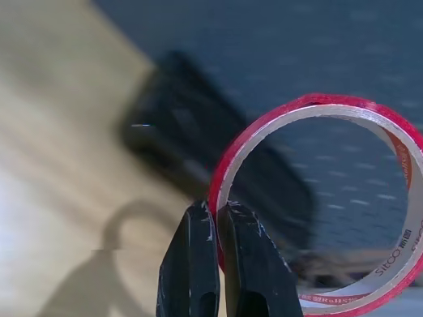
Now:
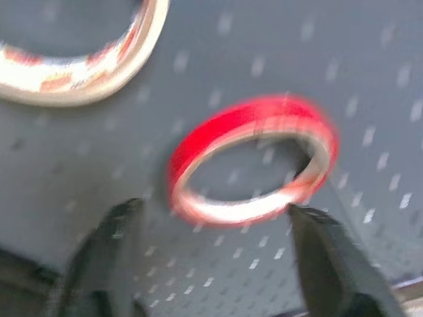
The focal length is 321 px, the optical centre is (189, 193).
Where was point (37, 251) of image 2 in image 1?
[242, 92]
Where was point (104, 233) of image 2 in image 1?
on the gripper
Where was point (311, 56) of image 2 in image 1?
out of view
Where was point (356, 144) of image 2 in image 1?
out of view
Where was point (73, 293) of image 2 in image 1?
on the gripper
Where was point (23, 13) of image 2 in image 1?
out of view
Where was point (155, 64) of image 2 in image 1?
out of view
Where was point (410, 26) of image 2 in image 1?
out of view
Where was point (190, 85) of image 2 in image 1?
out of view
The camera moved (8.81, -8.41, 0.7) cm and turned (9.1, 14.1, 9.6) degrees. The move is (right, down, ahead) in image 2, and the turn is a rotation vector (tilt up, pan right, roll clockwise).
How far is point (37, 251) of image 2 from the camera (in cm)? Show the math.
Match in image 1: (242, 92)
Lens distortion: small
With the camera's turn undone = (242, 92) rotated by (-9.1, -14.1, -9.6) degrees = (150, 146)
Shift in x = 150 - 37 = 113 px
Pixels from centre = 150 - 189 = -39 px
Depth = (focal length * move right - pixels from centre * move ahead) / shift = (321 * 8.81 - (-39) * 0.7) / 113 = (2828.01 - (-27.3)) / 113 = 2855.31 / 113 = 25.3 cm
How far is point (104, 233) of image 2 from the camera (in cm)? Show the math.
Match in image 1: it moves with the camera, so can't triangulate
Estimated depth ~ 10.6 cm
